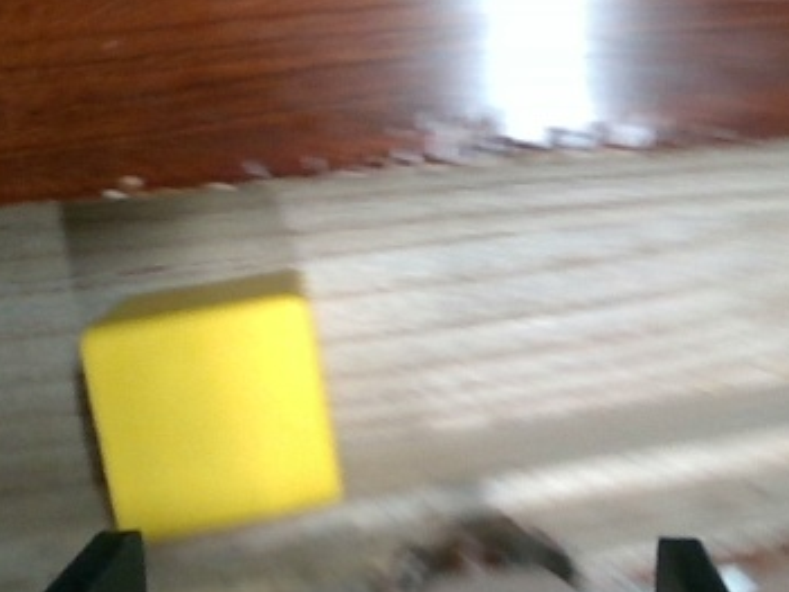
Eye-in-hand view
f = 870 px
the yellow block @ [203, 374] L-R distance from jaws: 1.8 inches to the left.
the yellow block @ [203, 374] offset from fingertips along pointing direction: 1.2 inches.
